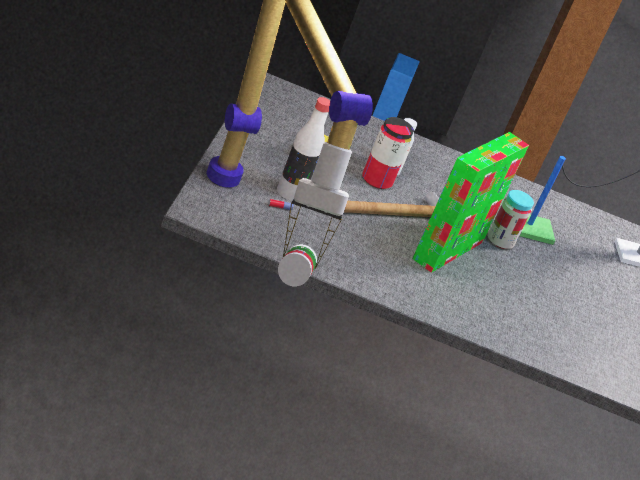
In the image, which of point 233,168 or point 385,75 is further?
point 385,75

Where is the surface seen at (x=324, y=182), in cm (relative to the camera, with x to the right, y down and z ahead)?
(0.8, -10.1, 261.6)

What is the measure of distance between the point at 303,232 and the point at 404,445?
3.467 feet

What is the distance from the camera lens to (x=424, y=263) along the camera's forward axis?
3049mm

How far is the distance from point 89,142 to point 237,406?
1153 mm

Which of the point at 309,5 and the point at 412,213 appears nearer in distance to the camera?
the point at 309,5

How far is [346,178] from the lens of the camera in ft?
10.62

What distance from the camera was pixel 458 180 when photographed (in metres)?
2.94

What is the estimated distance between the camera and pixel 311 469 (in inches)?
145.43

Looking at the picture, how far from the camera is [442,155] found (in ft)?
11.33

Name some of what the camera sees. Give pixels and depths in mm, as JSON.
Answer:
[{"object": "box", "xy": [469, 201], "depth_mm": 2970}]

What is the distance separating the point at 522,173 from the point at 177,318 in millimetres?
1630

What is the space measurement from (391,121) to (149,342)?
1056mm

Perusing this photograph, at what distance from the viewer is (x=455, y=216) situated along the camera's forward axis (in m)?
2.97

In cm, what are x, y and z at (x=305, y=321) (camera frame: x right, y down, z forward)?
(-4.1, 22.9, 416.9)

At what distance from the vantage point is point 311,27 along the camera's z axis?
2.73 metres

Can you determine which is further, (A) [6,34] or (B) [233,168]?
(A) [6,34]

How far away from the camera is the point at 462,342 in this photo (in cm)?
290.3
